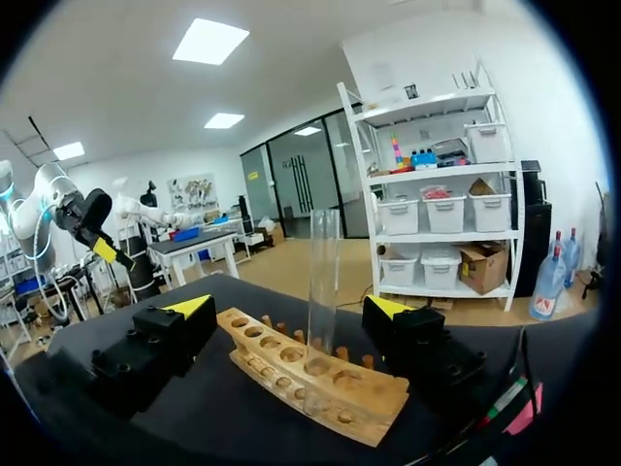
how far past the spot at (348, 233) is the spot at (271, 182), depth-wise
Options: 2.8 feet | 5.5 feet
2.8 feet
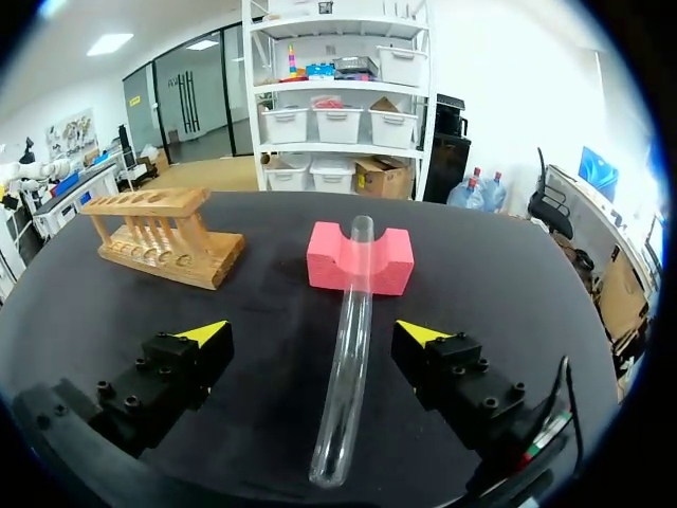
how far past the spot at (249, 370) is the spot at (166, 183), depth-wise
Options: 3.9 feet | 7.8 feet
7.8 feet
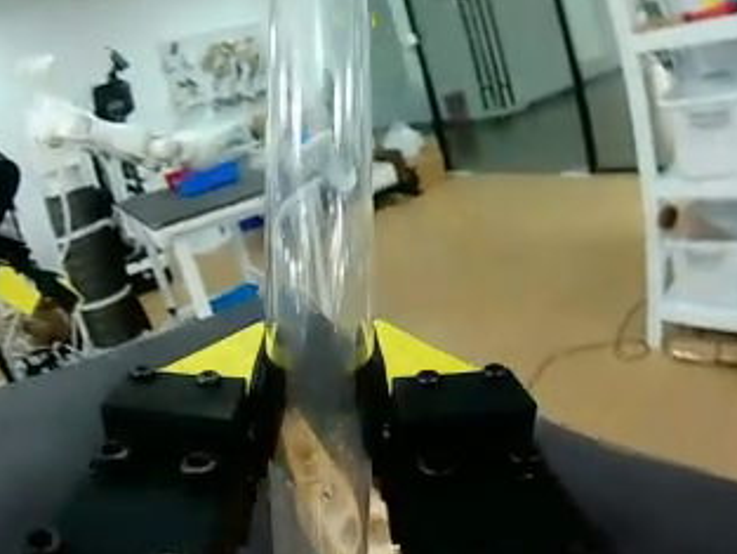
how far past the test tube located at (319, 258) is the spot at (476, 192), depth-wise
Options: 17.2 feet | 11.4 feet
11.4 feet
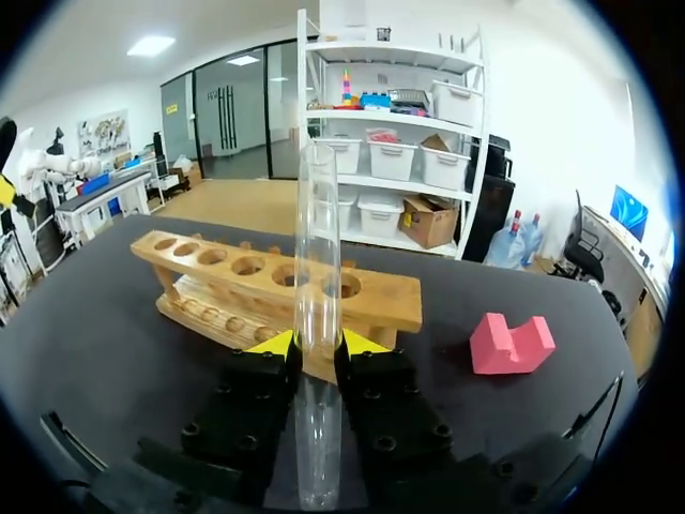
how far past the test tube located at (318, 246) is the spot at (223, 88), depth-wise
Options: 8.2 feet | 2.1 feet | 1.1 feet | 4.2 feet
8.2 feet
